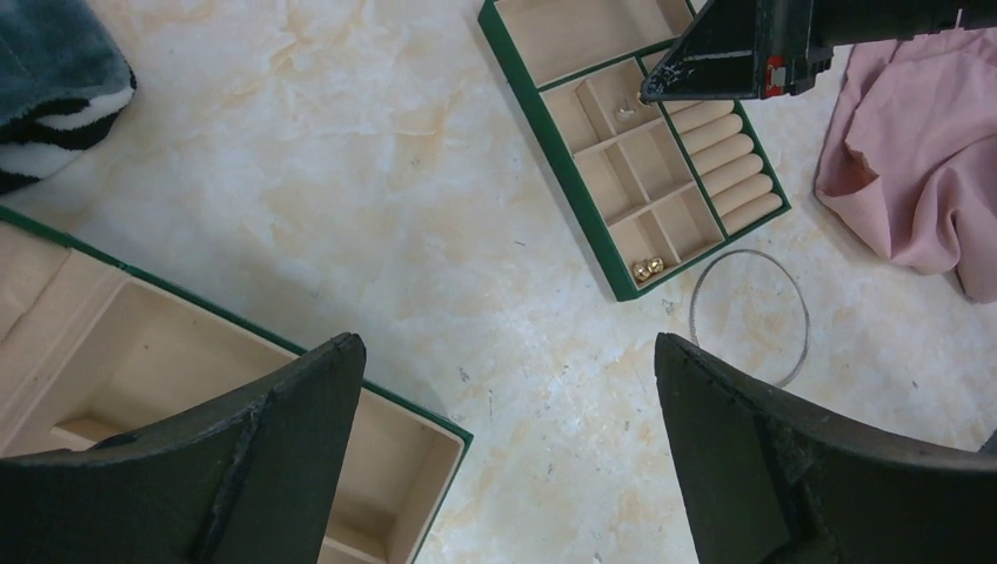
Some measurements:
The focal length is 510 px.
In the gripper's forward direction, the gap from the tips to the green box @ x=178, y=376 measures 5 cm.
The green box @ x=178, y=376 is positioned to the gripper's left.
